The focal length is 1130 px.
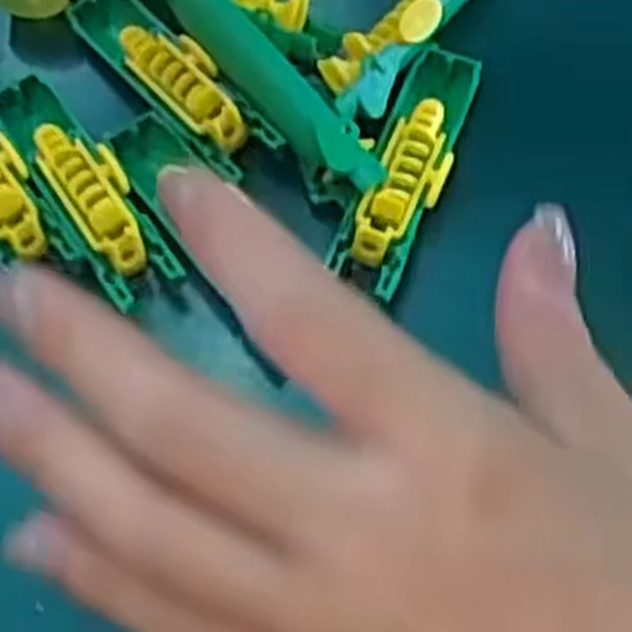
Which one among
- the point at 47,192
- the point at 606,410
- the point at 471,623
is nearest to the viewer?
the point at 471,623

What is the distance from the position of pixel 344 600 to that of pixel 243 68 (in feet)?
0.504

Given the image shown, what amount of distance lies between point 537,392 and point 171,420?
0.071 meters

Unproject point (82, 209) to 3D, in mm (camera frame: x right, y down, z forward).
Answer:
(-59, -27, 286)

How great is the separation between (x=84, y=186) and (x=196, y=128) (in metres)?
0.033

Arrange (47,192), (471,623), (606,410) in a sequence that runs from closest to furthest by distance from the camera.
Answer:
1. (471,623)
2. (606,410)
3. (47,192)

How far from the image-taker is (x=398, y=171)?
28.9cm

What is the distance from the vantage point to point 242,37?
29.6 centimetres

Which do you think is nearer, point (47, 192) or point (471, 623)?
point (471, 623)

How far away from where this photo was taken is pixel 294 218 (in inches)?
11.94

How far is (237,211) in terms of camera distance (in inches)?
8.36

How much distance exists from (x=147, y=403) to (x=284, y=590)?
40 millimetres

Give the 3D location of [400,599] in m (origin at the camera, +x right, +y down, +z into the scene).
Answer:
(0.014, 0.047, 0.192)

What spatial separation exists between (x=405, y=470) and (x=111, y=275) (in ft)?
0.383

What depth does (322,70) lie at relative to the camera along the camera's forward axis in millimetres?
299

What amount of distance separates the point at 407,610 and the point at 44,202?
150 mm

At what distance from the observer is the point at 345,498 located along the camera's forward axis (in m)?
0.193

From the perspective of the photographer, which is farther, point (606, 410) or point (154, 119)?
point (154, 119)

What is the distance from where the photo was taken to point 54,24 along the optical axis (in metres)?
0.327

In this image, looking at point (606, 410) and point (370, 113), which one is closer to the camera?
point (606, 410)

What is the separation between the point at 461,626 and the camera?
0.620 ft

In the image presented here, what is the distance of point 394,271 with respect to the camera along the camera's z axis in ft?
0.925

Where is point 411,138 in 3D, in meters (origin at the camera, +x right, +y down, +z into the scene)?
(0.025, -0.046, 0.294)
